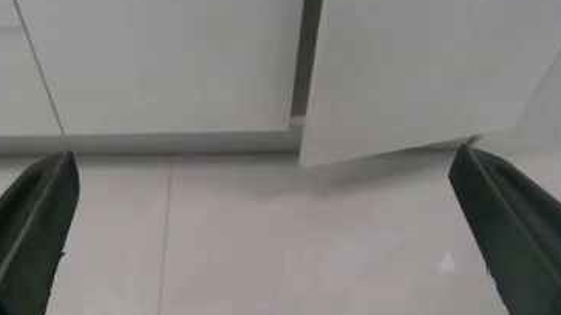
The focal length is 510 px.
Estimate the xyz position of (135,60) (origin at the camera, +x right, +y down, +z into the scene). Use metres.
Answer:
(-0.224, -0.146, 0.763)

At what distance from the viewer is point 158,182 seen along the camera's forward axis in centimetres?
94.2

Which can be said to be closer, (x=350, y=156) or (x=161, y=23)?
(x=161, y=23)

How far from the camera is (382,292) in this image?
2.761ft

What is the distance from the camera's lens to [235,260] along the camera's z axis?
0.849m

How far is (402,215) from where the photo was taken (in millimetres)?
955

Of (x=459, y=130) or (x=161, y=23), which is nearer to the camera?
(x=161, y=23)

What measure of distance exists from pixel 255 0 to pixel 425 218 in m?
0.505

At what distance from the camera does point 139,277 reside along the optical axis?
80.6cm

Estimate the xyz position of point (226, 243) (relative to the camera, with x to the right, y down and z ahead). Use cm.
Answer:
(-9.7, 15.0, 86.9)

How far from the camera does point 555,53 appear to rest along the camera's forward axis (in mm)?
837

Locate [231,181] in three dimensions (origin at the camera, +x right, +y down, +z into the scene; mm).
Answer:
(-99, 47, 963)

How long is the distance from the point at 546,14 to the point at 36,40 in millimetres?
751

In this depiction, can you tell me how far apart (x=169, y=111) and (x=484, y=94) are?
1.761 feet

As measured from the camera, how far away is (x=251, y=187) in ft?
3.140

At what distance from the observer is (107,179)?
0.935 m

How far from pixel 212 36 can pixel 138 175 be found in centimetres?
33.7

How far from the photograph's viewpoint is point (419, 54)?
2.699 feet

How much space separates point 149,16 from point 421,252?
59.6 cm

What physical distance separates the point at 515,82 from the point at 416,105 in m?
0.162
